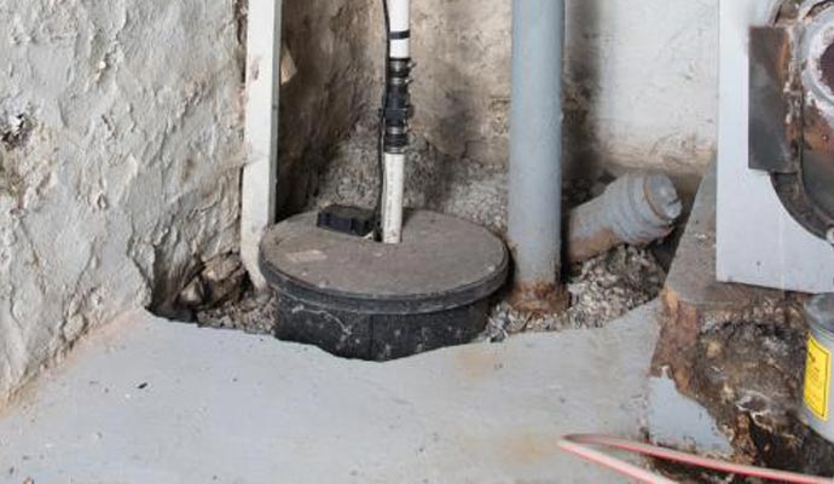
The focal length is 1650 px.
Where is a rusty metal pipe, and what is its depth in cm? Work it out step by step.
Position in the image: (624, 215)
Edge pixels: (567, 243), (676, 190)
Size in the image = √((676 − 567)² + (243 − 190)²) = 121 px
True size ≈ 25.6 cm
Distance from the camera = focal length × true size / size in the image = 1650 × 25.6 / 121 = 349.1 cm
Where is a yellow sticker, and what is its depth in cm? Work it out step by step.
Position in the image: (818, 379)
Edge pixels: (815, 338), (820, 419)
Size in the image = √((820 − 815)² + (419 − 338)²) = 81 px
True size ≈ 12.8 cm
Distance from the camera = focal length × true size / size in the image = 1650 × 12.8 / 81 = 260.7 cm
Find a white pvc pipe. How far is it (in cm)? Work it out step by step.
Position in the image: (393, 199)
Edge pixels: (391, 242), (395, 155)
Size in the image = √((395 − 391)² + (242 − 155)²) = 87 px
True size ≈ 18.3 cm
Distance from the camera = focal length × true size / size in the image = 1650 × 18.3 / 87 = 347.1 cm
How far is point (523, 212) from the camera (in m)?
3.493
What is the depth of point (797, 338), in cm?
275.6
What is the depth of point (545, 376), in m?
3.103
